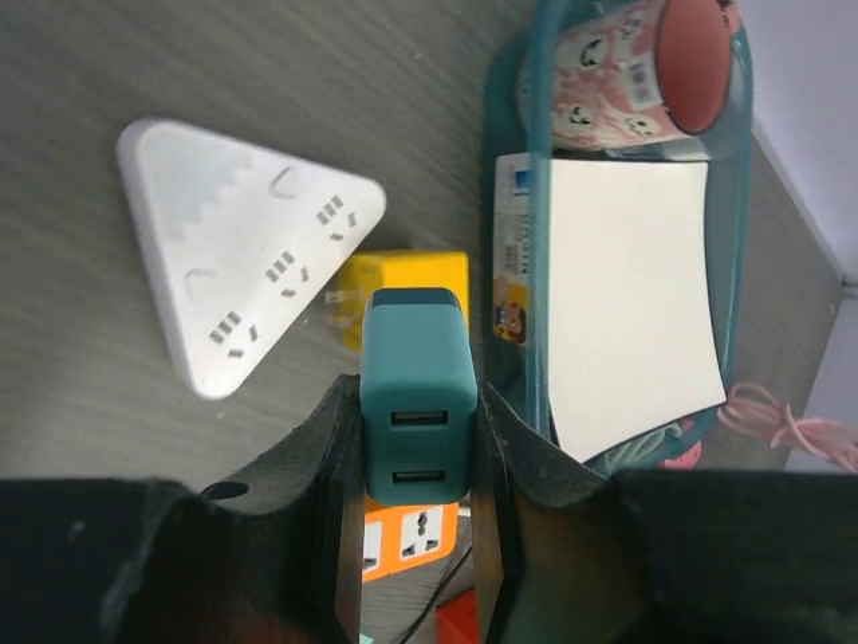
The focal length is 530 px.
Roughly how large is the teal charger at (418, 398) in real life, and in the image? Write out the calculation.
Real size ~ 5.6 cm
Edges: (418, 289), (418, 503)
Size in pixels = 503 - 289 = 214 px
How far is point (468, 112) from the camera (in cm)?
36.9
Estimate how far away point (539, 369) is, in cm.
32.9
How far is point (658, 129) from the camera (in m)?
0.32
